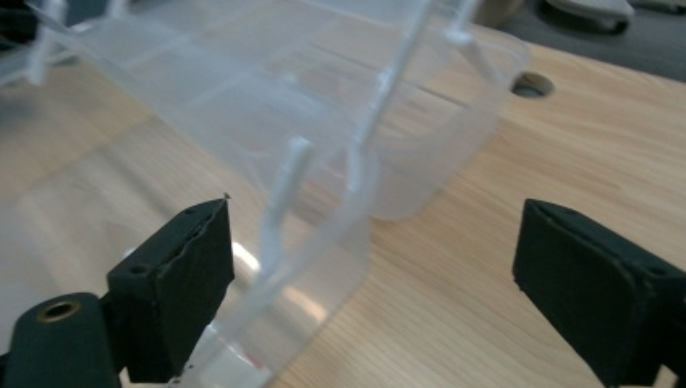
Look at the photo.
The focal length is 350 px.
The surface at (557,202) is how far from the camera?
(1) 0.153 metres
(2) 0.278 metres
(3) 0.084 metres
(2) 0.278 metres
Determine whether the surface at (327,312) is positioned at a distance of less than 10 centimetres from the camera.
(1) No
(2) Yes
(1) No
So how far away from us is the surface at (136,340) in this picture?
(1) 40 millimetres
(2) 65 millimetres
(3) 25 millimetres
(2) 65 millimetres
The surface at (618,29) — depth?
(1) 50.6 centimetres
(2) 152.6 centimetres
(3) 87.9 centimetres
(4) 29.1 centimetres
(1) 50.6 centimetres
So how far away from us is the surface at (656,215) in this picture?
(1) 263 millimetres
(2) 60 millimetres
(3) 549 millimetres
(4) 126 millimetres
(1) 263 millimetres
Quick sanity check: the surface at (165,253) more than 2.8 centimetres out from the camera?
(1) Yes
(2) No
(1) Yes
